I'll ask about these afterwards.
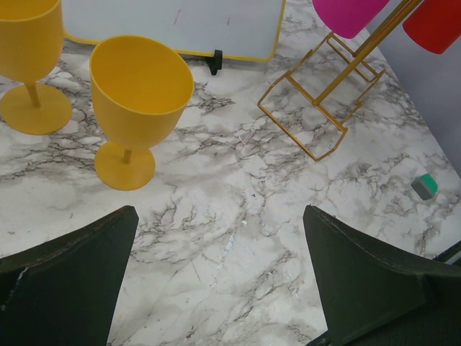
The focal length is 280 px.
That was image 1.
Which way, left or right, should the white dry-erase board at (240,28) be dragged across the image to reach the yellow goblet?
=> left
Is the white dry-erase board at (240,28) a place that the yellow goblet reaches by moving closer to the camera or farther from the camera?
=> farther
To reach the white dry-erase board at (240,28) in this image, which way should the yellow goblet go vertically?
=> up
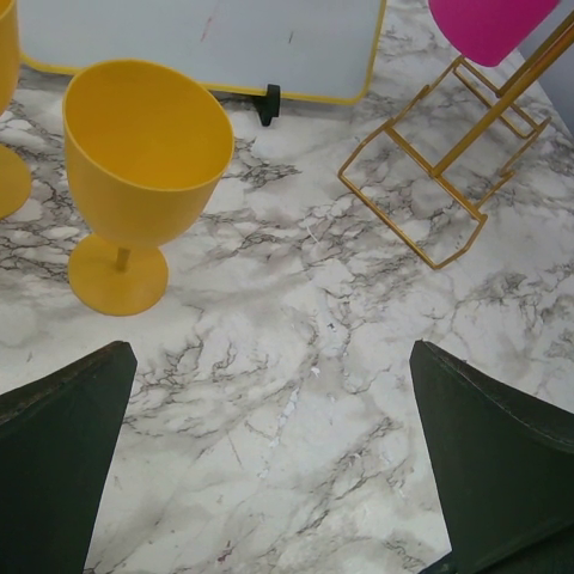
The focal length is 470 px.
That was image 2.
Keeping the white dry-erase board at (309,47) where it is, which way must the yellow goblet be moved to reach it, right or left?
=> right
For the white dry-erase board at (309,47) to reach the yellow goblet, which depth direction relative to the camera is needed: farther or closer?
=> closer
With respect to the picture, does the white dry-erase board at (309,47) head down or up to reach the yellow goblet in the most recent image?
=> down
